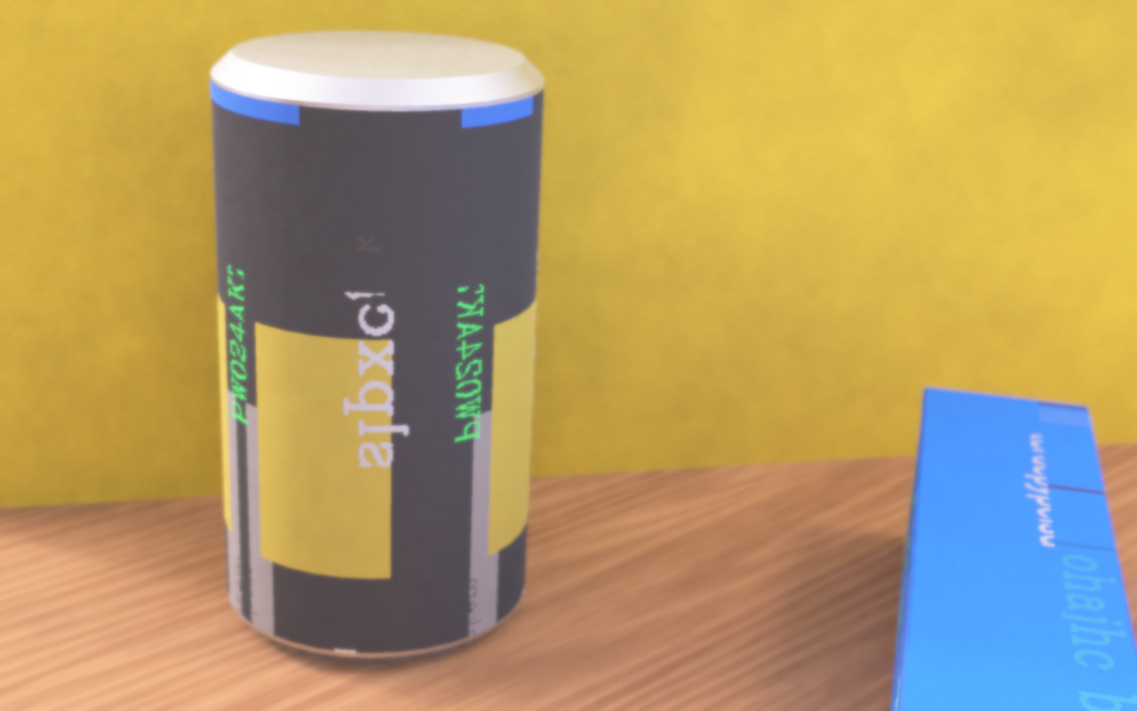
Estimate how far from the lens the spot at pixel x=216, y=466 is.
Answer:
The camera is 40.5 cm from the spot at pixel x=216, y=466.
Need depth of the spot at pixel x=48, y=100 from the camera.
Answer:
Roughly 36.6 cm from the viewpoint.
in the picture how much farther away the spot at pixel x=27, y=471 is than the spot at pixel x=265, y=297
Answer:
The spot at pixel x=27, y=471 is farther by 8.5 cm.
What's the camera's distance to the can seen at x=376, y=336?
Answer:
Somewhere near 30.5 cm.
